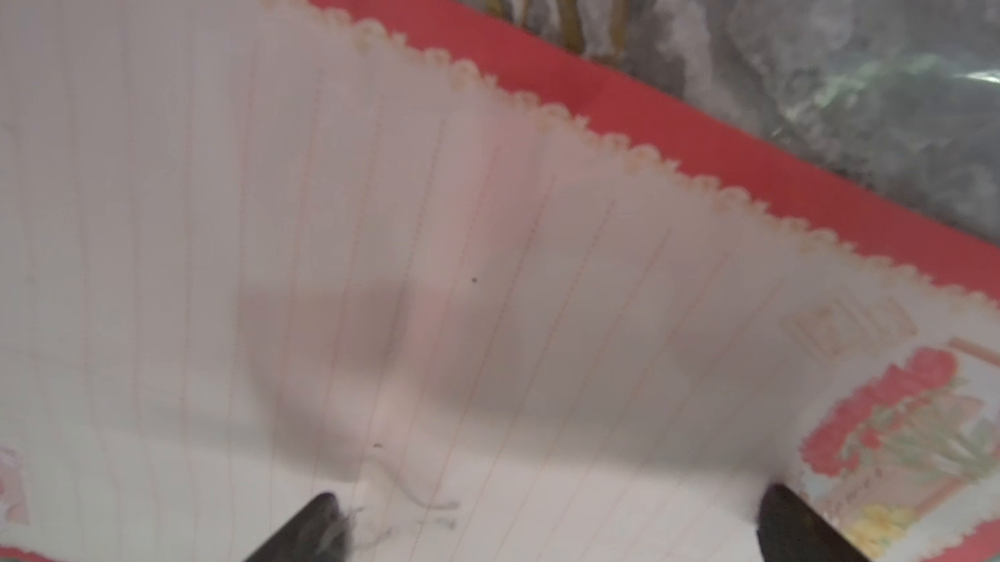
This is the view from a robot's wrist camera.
Question: End effector frame, image vertical: up or down toward the letter paper located at column 403, row 171? Reply in plain English.
Answer: Move the hand up.

Question: In this wrist-cam shot, is the letter paper located at column 403, row 171 on the left or the right side of the fingers? Reply in plain English.
Answer: Confirmed: left.

Question: What advance is still needed to bring the fingertips level with the letter paper located at column 403, row 171? Reply in plain English.
Answer: Around 0.2 inches to go.

